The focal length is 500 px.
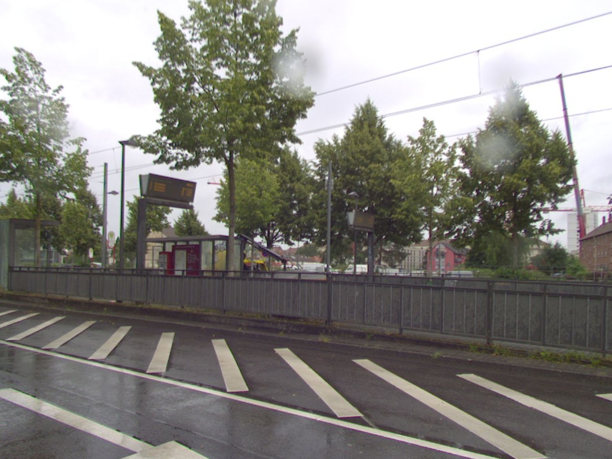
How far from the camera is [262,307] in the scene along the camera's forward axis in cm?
1011

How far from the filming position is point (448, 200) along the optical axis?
2065cm

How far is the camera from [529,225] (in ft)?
102

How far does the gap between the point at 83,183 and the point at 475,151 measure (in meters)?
21.5

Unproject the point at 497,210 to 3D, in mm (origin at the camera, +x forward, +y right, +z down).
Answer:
(29284, 10932, -1022)

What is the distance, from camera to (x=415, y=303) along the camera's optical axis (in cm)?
808

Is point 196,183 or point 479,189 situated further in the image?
point 479,189

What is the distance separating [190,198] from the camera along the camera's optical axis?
568 inches

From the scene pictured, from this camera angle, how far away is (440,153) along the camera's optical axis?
20292mm

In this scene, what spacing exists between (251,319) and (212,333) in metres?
0.84

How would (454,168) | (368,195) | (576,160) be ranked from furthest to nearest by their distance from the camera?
(368,195) → (576,160) → (454,168)

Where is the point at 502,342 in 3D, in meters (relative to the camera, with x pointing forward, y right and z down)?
(7.24, 2.81, 1.57)

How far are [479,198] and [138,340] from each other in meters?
23.5

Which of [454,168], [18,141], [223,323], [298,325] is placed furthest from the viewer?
[454,168]

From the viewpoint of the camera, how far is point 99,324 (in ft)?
39.5

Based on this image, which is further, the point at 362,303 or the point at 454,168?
the point at 454,168

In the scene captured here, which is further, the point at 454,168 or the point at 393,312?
the point at 454,168

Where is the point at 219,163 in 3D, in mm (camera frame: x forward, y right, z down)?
(11498, -2007, -1487)

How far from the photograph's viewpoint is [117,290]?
1338 centimetres

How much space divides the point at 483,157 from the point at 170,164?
23692 millimetres

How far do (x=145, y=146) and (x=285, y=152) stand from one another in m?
3.44

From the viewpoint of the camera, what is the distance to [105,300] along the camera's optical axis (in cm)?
1369

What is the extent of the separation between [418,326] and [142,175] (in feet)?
28.1
